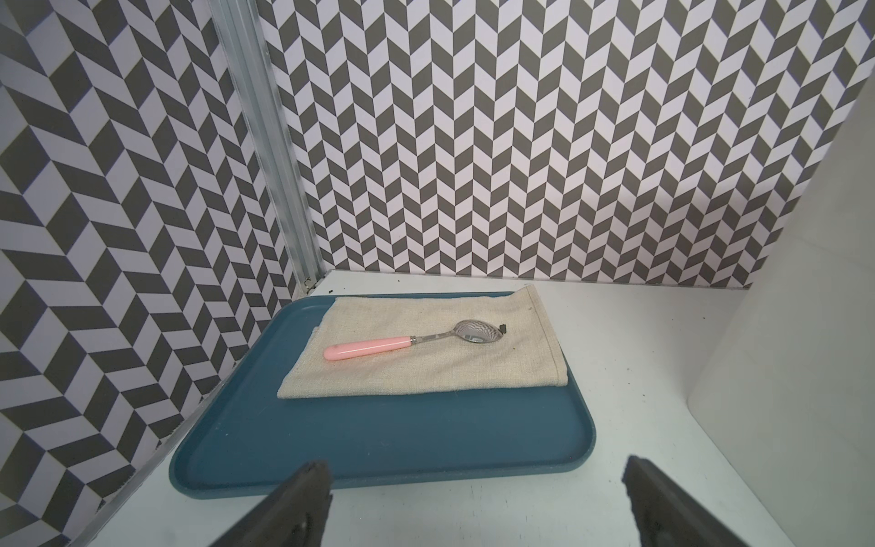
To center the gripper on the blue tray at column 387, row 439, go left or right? left
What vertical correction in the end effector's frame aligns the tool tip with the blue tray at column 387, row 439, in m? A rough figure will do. 0.12 m down
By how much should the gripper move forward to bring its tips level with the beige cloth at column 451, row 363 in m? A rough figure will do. 0.17 m
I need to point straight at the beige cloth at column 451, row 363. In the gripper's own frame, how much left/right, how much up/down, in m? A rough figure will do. 0.01 m to the left, then 0.10 m down
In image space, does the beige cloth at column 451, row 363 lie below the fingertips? no
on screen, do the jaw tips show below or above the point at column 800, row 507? above
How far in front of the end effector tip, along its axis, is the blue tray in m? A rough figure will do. 0.11 m
